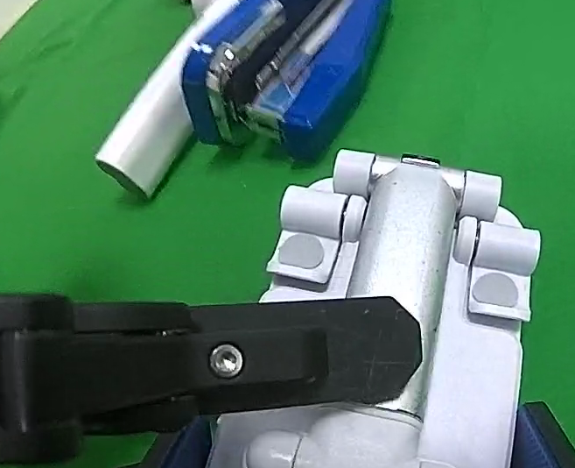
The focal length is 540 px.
**What's the extra depth of pixel (32, 79) beyond pixel (125, 225)? Answer in inches.**
Roughly 8.8 in.

**What's the extra depth of pixel (80, 207) beyond pixel (524, 39)? Answer in inches.**
Roughly 2.8 in.

**What's the extra depth of pixel (35, 268) beyond pixel (426, 418)? Answer in inches.**
Roughly 6.2 in.

